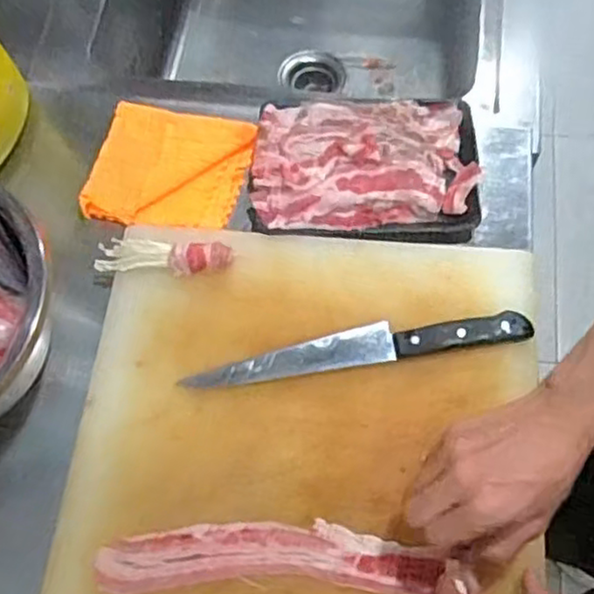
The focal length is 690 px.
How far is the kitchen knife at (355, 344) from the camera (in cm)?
61.5
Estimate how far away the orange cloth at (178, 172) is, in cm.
71.1
